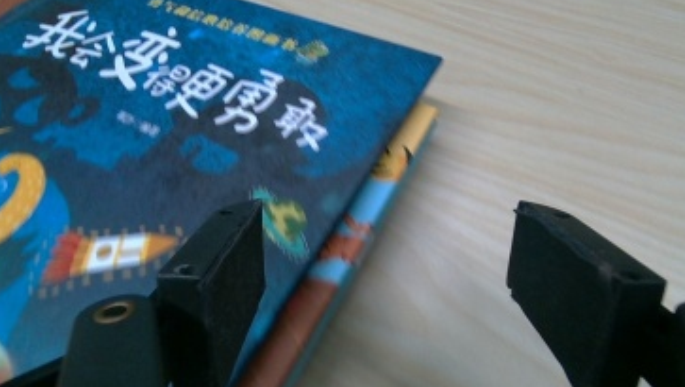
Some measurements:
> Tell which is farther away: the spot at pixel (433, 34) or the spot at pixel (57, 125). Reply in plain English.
Between the spot at pixel (57, 125) and the spot at pixel (433, 34), the one that lies farther from the camera is the spot at pixel (433, 34).
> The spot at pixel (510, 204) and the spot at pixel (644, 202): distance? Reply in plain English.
Measured point to point, the spot at pixel (510, 204) and the spot at pixel (644, 202) are 5.5 cm apart.
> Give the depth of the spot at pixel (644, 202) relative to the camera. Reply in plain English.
The range from the camera to the spot at pixel (644, 202) is 17.0 cm.
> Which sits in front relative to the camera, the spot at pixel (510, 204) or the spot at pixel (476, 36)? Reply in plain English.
Between the spot at pixel (510, 204) and the spot at pixel (476, 36), the lens is nearest to the spot at pixel (510, 204).
